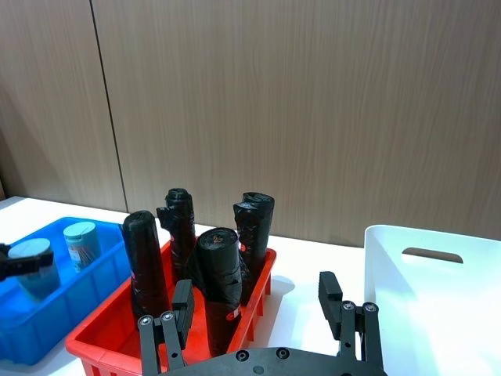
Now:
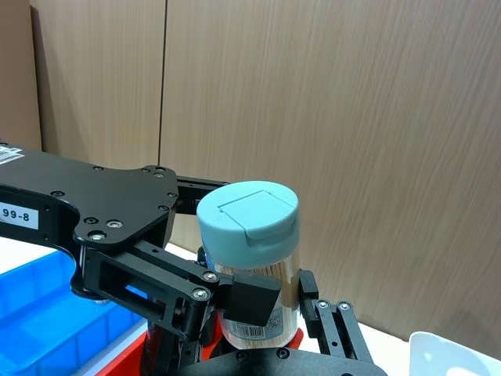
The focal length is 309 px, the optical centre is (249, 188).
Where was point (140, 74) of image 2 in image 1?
[77, 53]
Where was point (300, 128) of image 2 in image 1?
[241, 75]
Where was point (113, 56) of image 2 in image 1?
[45, 40]
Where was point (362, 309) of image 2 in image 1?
[329, 230]
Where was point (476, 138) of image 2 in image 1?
[393, 50]
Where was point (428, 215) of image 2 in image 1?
[367, 130]
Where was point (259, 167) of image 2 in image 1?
[211, 120]
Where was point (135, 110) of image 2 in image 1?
[80, 91]
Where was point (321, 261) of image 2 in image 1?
[285, 196]
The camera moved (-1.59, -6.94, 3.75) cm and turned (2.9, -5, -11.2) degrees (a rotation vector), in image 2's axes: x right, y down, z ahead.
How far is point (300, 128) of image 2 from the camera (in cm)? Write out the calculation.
Match in image 1: (241, 75)
Lens distortion: small
Without the rotation = (241, 75) rotated by (-2.9, 5, 11.2) degrees = (288, 95)
Disparity in y = 95 - 128 = -33 px
Pixels from centre = 95 - 188 = -93 px
Depth = (focal length * move down - pixels from centre * move ahead) / disparity = (309 * (-6.94) - (-93) * 3.75) / (-33) = (-2144.46 - (-348.75)) / (-33) = -1795.71 / (-33) = 54.4 cm
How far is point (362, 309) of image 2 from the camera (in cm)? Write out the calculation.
Match in image 1: (329, 230)
Lens distortion: small
Without the rotation = (329, 230) rotated by (-2.9, 5, 11.2) degrees = (348, 265)
Disparity in y = 265 - 309 = -44 px
Pixels from centre = 265 - 188 = 77 px
Depth = (focal length * move down - pixels from centre * move ahead) / disparity = (309 * (-6.94) - 77 * 3.75) / (-44) = (-2144.46 - 288.75) / (-44) = -2433.21 / (-44) = 55.3 cm
